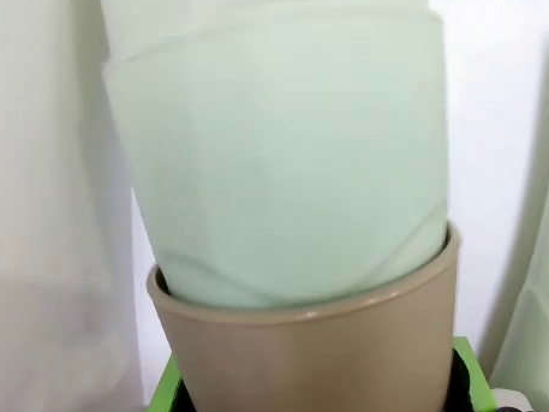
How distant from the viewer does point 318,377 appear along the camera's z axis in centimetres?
7.7

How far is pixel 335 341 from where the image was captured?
74mm

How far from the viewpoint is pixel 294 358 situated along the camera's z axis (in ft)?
0.249

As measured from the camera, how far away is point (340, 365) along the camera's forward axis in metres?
0.076

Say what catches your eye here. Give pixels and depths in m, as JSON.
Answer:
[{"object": "tan cup", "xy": [310, 384], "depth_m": 0.078}]

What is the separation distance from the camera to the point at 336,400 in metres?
0.079

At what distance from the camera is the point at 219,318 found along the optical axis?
77 mm
